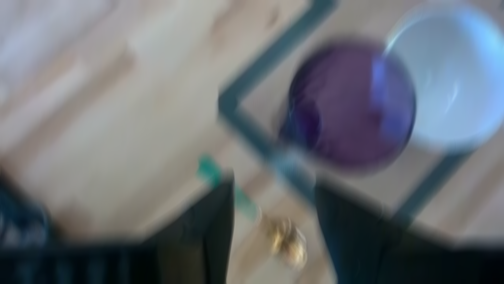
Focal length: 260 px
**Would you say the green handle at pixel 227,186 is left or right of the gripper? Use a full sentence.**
Aligning the TCP with the green handle at pixel 227,186 requires a shift to the left.

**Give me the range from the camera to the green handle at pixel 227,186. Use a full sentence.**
Along the camera's viewing axis, the green handle at pixel 227,186 is 9.5 cm out.

